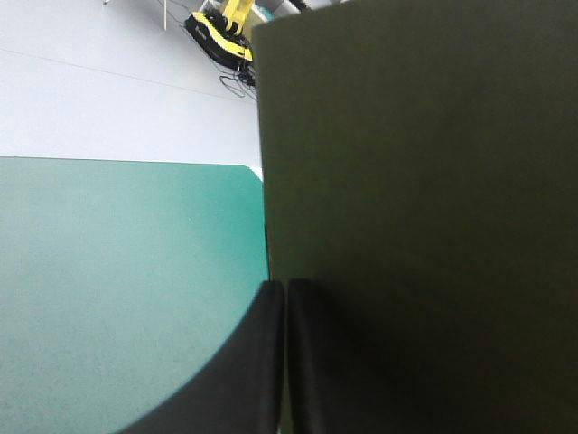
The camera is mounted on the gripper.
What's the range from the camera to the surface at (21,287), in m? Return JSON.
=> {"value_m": 0.469}
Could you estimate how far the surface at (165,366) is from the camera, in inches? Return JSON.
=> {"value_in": 20.2}
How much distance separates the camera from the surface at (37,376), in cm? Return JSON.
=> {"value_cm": 41.9}
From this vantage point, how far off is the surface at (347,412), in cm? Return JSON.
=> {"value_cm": 6.3}
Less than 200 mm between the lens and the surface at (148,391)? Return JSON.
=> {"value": false}
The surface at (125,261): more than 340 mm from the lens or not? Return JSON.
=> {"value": true}
